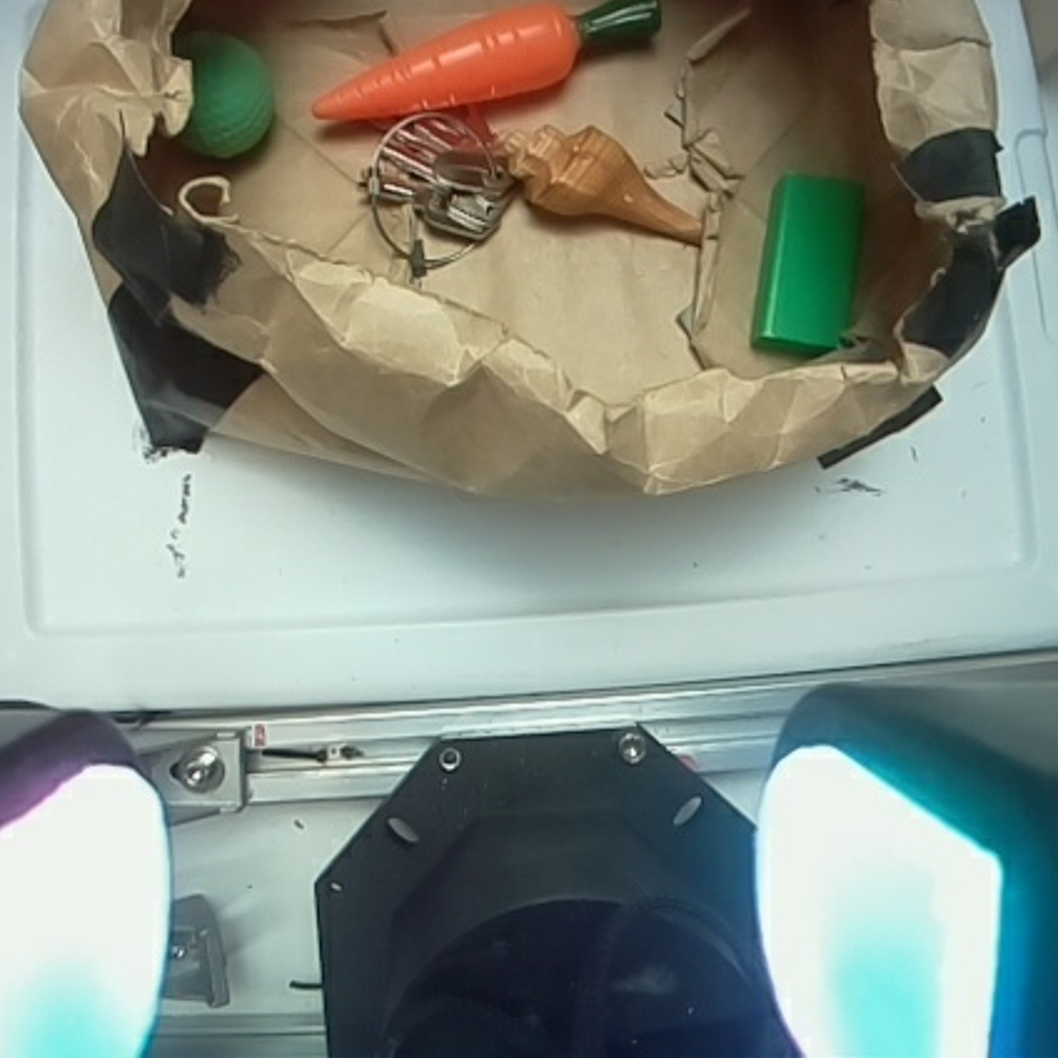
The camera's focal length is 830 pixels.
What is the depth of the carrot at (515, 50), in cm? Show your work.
Actual span ≈ 12.4 cm
Edge pixels: (318, 100), (659, 15)
Span in pixels = √((659 − 318)² + (100 − 15)²) = 351 px
Distance from the camera = focal length × actual span ÷ span in pixels = 830 × 12.4 ÷ 351 = 29.3 cm
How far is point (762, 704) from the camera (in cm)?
27.6
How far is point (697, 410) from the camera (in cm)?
18.6
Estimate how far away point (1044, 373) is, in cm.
28.5
